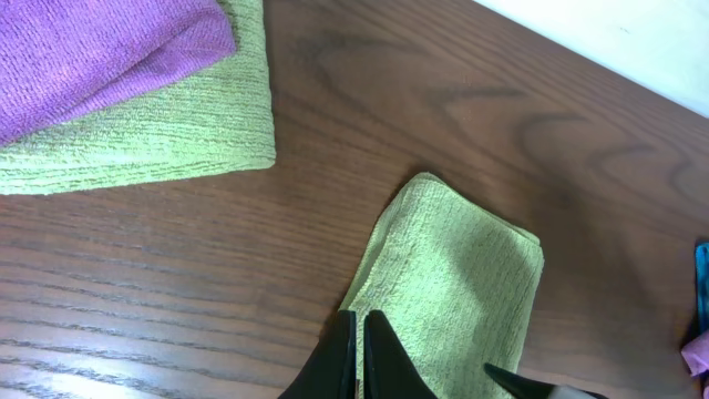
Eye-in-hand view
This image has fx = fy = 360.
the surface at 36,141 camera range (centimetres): 18
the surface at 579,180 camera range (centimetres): 36
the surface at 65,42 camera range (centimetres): 16
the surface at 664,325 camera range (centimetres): 40
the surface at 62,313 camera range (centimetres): 20
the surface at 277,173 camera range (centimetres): 25
